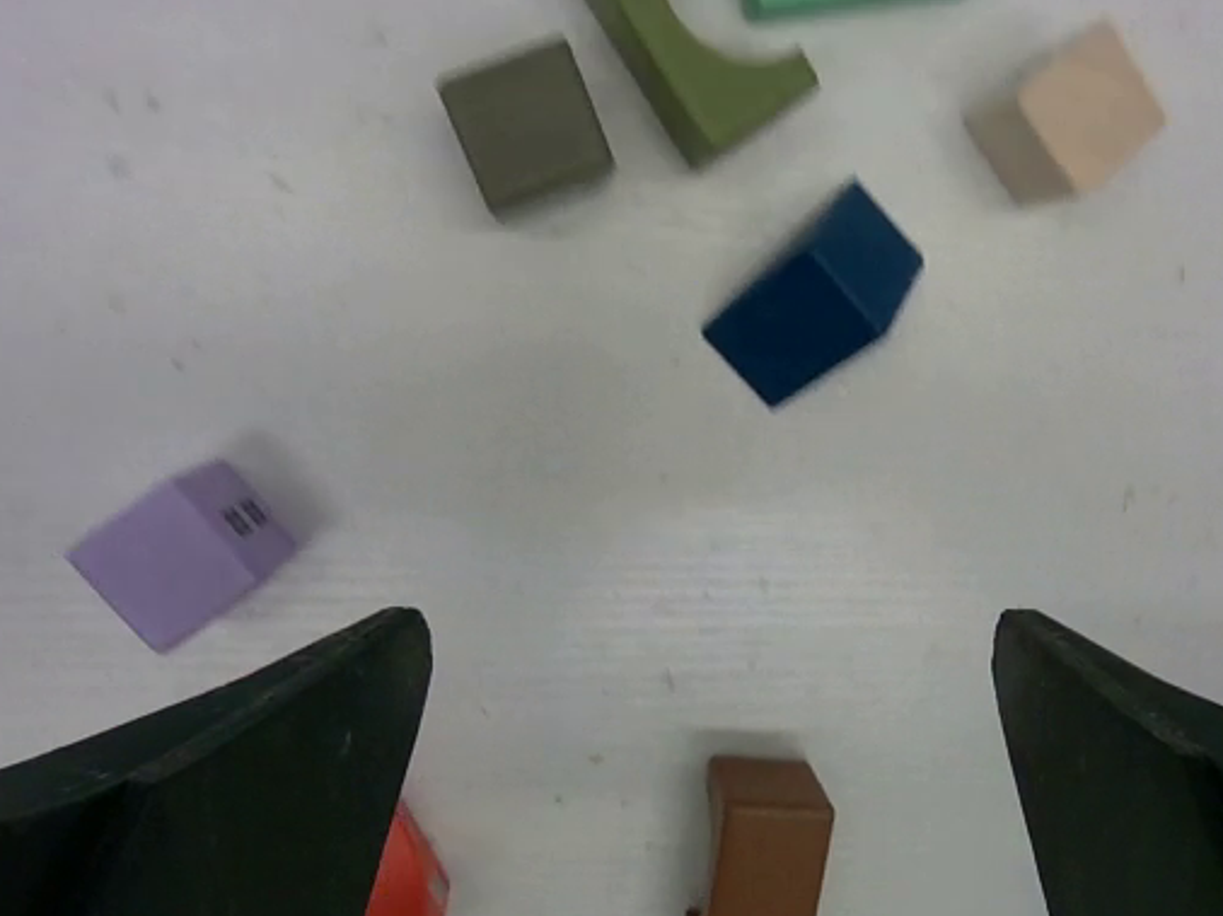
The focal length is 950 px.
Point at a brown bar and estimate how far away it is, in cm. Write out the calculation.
Location: (762, 878)
Opposite edges: (708, 874), (821, 890)
Apparent span = sqrt((821 - 708)**2 + (890 - 874)**2) = 114 px
Real span ~ 3.1 cm
Distance = focal length * real span / apparent span = 950 * 3.1 / 114 = 25.8 cm
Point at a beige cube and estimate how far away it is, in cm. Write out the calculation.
Location: (1064, 112)
Opposite edges: (1032, 65), (1103, 183)
Apparent span = sqrt((1103 - 1032)**2 + (183 - 65)**2) = 138 px
Real span ~ 3.2 cm
Distance = focal length * real span / apparent span = 950 * 3.2 / 138 = 22.0 cm
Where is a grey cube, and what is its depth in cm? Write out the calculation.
Location: (525, 124)
Opposite edges: (462, 151), (591, 102)
Apparent span = sqrt((591 - 462)**2 + (151 - 102)**2) = 138 px
Real span ~ 2.9 cm
Distance = focal length * real span / apparent span = 950 * 2.9 / 138 = 20.0 cm
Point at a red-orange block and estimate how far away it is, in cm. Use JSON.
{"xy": [395, 905], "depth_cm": 24.0}
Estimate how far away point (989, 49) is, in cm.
24.3
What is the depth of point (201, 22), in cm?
20.8
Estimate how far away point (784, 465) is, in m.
0.255
